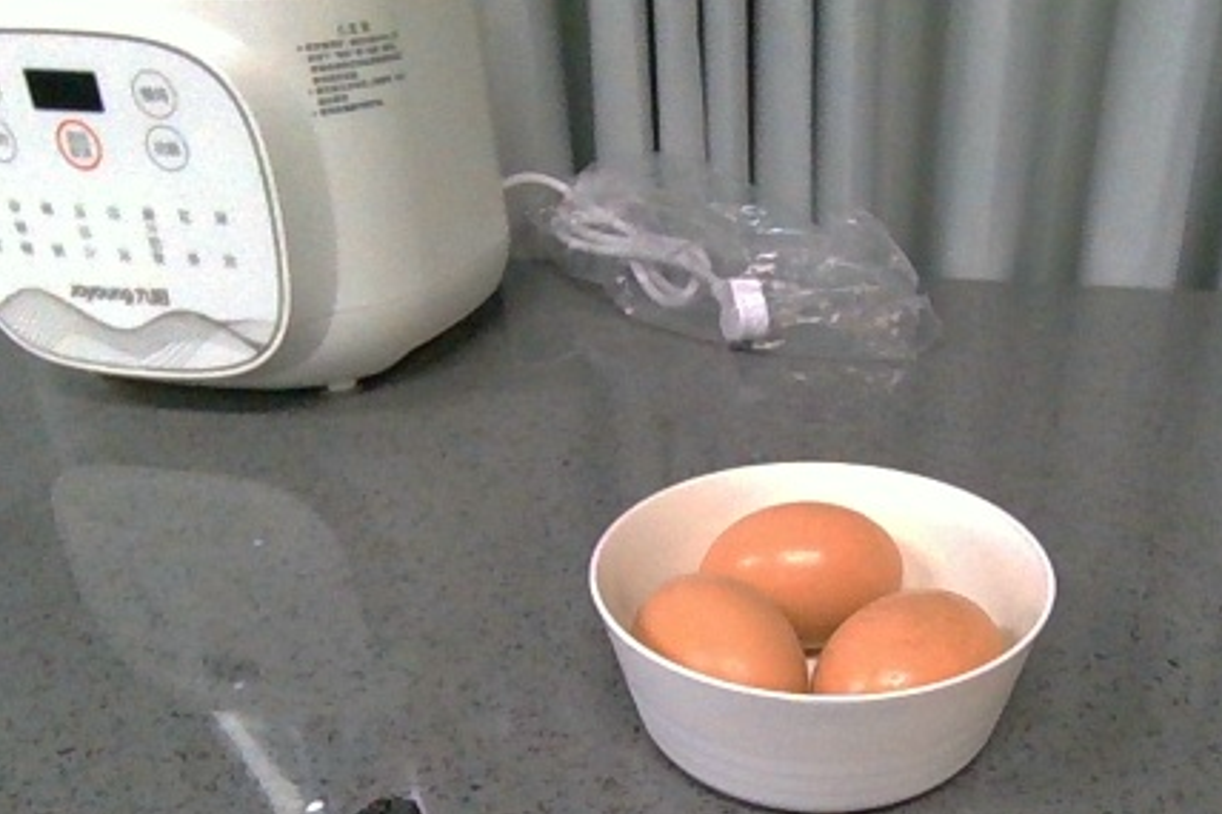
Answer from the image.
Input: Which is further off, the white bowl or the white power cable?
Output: white power cable
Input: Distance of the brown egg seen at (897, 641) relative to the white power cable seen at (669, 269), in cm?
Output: 41.4
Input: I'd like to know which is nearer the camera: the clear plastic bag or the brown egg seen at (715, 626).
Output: brown egg
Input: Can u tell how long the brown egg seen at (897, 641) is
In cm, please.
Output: 4.4
